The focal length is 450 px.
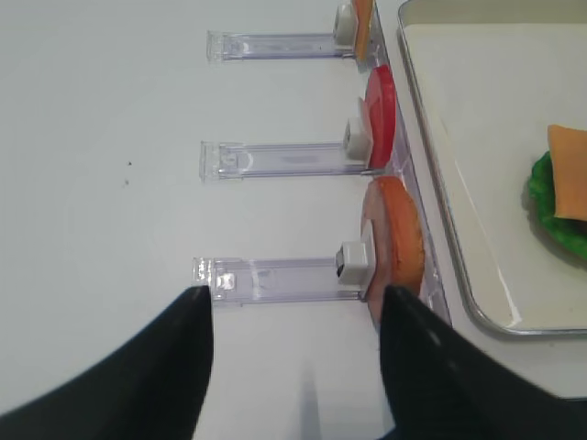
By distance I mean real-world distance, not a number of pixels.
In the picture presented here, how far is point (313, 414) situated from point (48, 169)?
29.4 centimetres

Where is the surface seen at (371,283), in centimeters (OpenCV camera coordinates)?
(5.1, 5.6, 30.1)

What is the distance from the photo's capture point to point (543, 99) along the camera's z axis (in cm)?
44.3

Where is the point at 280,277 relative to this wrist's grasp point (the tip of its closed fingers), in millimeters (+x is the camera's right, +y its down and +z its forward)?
(-12, 31, 221)

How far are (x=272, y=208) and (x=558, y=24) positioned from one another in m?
0.391

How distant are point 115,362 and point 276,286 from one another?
0.856 feet

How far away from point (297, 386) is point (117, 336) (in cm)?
12.9

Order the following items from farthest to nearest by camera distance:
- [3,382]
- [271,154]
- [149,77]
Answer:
[149,77] > [271,154] > [3,382]

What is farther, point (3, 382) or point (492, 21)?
point (492, 21)

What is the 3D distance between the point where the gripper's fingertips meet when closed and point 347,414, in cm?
20.8

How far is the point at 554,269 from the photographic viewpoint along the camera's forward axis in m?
0.351

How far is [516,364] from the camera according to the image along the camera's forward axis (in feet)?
1.034

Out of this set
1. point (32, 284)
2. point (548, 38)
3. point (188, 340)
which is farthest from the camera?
point (548, 38)

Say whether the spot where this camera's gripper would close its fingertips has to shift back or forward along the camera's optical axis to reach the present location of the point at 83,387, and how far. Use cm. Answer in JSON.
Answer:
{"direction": "back", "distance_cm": 4.9}

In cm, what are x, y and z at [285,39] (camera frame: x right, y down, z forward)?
(-1.0, -17.2, 48.4)

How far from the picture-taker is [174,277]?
34.0 cm

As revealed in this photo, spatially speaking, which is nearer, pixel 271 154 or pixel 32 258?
pixel 32 258

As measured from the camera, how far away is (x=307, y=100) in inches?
17.29

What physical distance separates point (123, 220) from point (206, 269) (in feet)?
0.272

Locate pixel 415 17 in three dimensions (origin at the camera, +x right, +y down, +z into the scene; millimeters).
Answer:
(133, -201, 501)

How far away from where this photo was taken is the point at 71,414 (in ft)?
0.209

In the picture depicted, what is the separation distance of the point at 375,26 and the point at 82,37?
314mm

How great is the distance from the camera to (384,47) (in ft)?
1.540

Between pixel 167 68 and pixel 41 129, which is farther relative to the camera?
pixel 167 68

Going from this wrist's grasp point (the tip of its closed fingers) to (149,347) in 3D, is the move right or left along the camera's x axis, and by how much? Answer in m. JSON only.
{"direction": "left", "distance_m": 0.028}

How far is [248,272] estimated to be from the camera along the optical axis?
1.125 feet

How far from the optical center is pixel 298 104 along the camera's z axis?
1.431 ft
